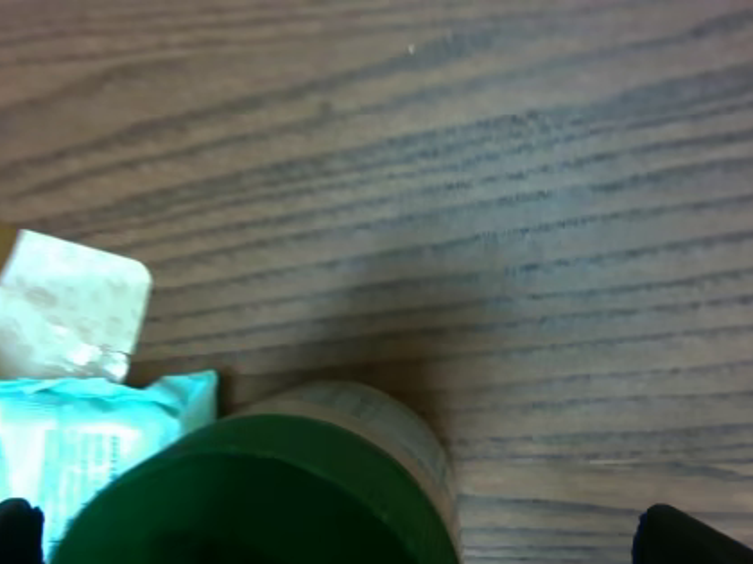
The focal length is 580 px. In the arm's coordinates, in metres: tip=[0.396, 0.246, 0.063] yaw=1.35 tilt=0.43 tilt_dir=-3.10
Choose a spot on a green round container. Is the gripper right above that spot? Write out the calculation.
Green round container: at (171, 563)
Going straight down, the gripper lands at: (353, 533)
Offset right in the image ≈ -0.018 m
Offset up in the image ≈ 0.006 m, ignoring height (the point only appears below the landing spot because of the viewpoint)
Image right, in the arm's axes = (cos(yaw), sin(yaw)) = (cos(1.35), sin(1.35)) = (0.219, 0.976)
Image up, in the arm's axes = (-sin(yaw), cos(yaw)) = (-0.976, 0.219)
Move = offset right × image right + offset up × image up = -0.018 × (0.219, 0.976) + 0.006 × (-0.976, 0.219) = (-0.010, -0.016) m
New position = tip + move = (0.396, 0.246) + (-0.010, -0.016) = (0.386, 0.230) m
Length of the move = √((-0.010)² + (-0.016)²) = 0.019 m
Lined up (within 0.02 m)? 0.019 < 0.02, so yes
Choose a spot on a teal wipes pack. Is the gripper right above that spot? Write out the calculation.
Teal wipes pack: at (31, 439)
Going straight down, the gripper lands at: (353, 533)
Offset right in the image ≈ -0.083 m
Offset up in the image ≈ 0.004 m
Image right, in the arm's axes = (cos(yaw), sin(yaw)) = (cos(1.35), sin(1.35)) = (0.219, 0.976)
Image up, in the arm's axes = (-sin(yaw), cos(yaw)) = (-0.976, 0.219)
Move = offset right × image right + offset up × image up = -0.083 × (0.219, 0.976) + 0.004 × (-0.976, 0.219) = (-0.022, -0.080) m
New position = tip + move = (0.396, 0.246) + (-0.022, -0.080) = (0.374, 0.166) m
Length of the move = √((-0.022)² + (-0.080)²) = 0.083 m
Lined up (within 0.02 m)? 0.083 ≥ 0.02, so no
